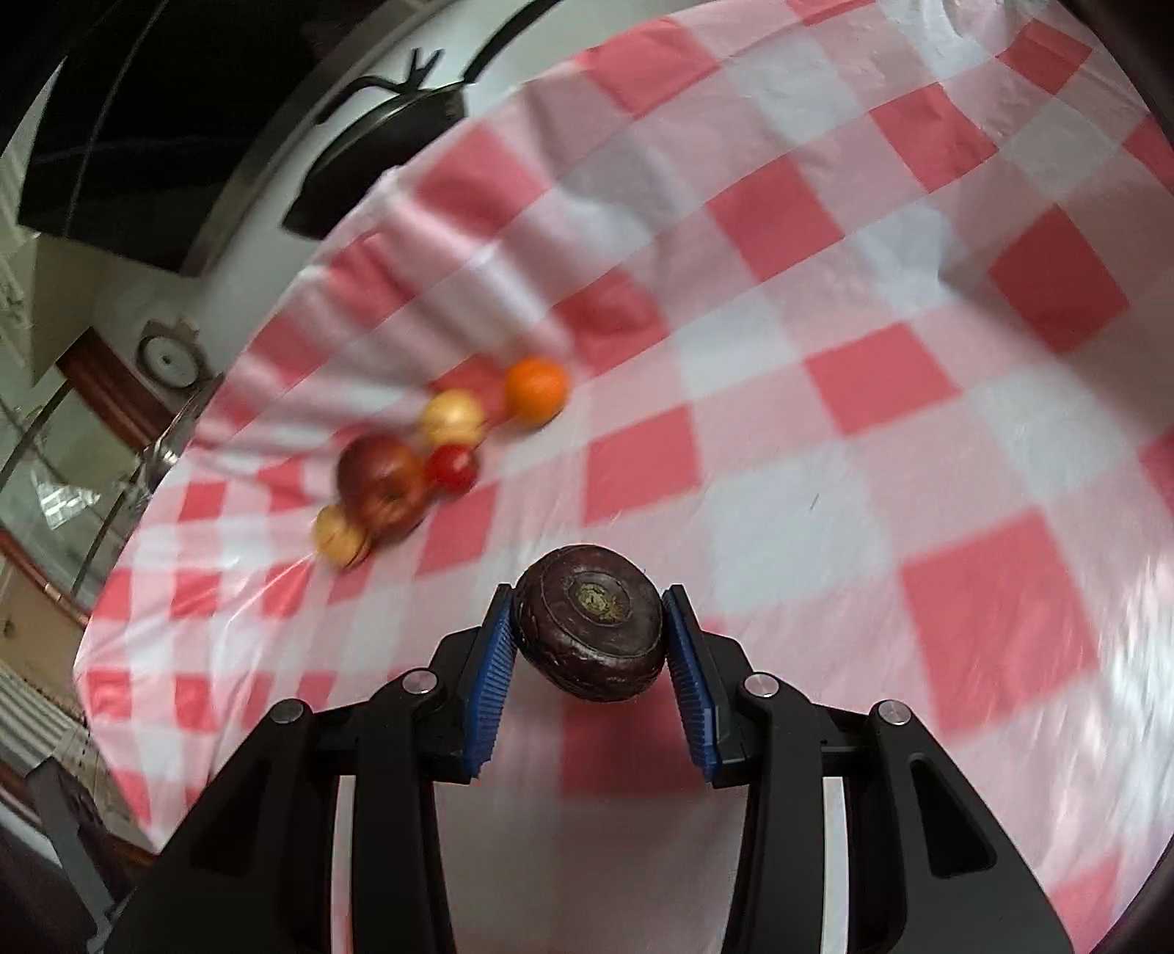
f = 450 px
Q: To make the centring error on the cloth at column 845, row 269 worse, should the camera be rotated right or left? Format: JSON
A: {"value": "left"}
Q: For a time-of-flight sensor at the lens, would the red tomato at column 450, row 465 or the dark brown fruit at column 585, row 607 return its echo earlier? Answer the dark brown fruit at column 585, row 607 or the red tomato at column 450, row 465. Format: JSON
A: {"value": "the dark brown fruit"}
